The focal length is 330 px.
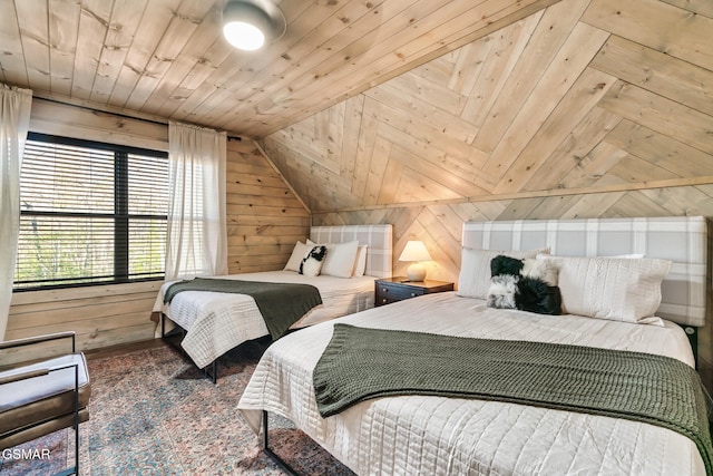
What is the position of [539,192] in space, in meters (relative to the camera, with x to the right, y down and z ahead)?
(1.46, -0.36, 2.65)

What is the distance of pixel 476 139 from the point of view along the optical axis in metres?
2.53

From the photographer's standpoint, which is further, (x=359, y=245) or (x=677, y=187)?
(x=359, y=245)

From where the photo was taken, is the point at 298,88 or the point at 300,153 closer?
the point at 298,88

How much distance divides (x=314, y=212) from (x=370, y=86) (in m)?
2.48

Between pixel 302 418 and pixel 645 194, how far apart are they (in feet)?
8.29

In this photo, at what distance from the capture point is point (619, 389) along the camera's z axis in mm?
1053

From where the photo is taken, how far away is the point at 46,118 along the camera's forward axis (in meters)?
2.90

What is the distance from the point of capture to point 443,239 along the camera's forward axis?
10.9 feet

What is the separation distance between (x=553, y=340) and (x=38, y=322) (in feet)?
12.9

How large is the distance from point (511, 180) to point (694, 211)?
3.58ft

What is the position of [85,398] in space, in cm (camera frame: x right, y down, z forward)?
(-126, 74, 154)

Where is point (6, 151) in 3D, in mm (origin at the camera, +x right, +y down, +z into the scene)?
(-2788, -691, 2646)

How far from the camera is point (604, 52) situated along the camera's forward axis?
1.72 metres

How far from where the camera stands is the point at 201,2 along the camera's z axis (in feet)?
5.70

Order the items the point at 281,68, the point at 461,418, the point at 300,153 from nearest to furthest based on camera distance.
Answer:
1. the point at 461,418
2. the point at 281,68
3. the point at 300,153

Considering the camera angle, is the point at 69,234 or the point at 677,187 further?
the point at 69,234

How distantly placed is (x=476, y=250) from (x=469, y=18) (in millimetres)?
1601

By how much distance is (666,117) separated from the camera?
1823 mm

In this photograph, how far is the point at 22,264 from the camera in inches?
111

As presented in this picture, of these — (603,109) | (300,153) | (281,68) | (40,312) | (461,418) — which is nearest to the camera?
(461,418)

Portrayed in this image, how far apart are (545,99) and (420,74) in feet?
2.68

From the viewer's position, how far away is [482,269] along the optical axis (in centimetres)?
254
